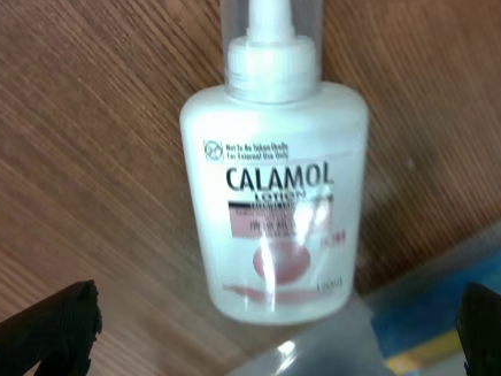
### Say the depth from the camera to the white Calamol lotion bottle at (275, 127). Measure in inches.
4.3

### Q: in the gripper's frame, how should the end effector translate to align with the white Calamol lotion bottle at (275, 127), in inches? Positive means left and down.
[0.0, -1.4]

